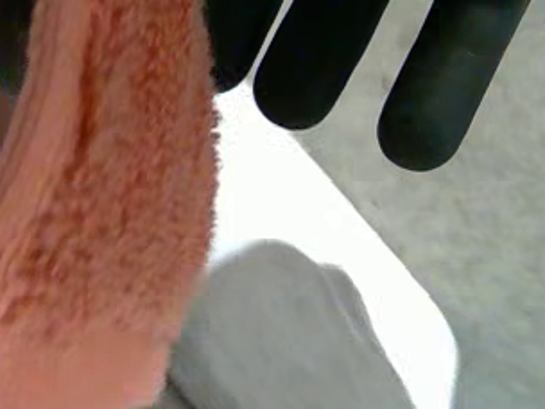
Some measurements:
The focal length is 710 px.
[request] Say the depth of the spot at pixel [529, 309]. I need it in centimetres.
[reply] 71.1 centimetres
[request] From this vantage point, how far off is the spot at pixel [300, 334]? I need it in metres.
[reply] 0.404 metres
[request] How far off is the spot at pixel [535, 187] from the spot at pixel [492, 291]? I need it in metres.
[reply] 0.115 metres
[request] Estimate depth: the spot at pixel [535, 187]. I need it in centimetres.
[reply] 66.3 centimetres
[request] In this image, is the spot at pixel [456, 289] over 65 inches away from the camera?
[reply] No
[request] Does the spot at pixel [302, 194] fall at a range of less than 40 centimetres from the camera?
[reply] No
